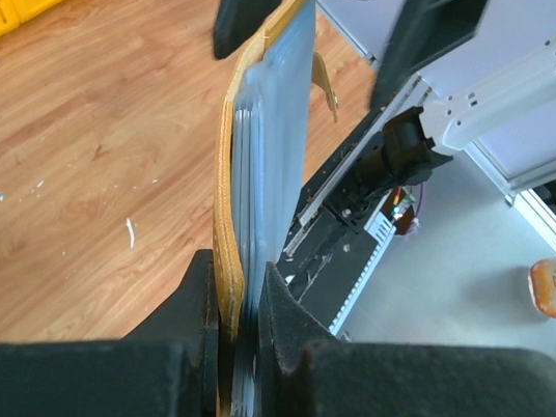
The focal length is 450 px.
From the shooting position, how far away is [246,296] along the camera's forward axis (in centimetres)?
10.6

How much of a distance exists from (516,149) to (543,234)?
18.2cm

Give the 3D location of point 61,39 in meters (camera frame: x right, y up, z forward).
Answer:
(-0.263, 0.205, 0.522)

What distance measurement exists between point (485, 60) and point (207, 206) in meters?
0.586

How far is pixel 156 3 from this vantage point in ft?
2.029

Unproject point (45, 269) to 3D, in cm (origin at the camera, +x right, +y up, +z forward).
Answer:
(-23.1, -6.0, 42.5)

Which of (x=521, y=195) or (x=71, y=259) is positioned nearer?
(x=71, y=259)

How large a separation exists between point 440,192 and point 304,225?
0.310 metres

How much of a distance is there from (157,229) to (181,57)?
256 mm

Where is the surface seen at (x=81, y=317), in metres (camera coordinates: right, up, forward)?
(-0.195, -0.108, 0.428)

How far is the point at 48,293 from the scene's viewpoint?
1.375 ft

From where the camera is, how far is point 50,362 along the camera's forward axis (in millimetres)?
33

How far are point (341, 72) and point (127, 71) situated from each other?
1.241 feet

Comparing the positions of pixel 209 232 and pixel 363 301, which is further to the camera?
pixel 363 301

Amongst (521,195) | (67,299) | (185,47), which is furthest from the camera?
(521,195)

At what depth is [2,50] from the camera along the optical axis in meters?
0.478

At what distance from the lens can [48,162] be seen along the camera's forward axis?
1.517ft

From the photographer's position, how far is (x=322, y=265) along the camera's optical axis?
60.4 cm

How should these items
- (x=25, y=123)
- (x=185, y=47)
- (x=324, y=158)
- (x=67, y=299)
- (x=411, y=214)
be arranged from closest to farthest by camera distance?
1. (x=67, y=299)
2. (x=25, y=123)
3. (x=185, y=47)
4. (x=324, y=158)
5. (x=411, y=214)

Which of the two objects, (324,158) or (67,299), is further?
(324,158)

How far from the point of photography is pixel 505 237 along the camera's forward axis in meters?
0.851

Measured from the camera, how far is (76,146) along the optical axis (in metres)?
0.485

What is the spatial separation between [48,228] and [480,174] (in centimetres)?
76.7
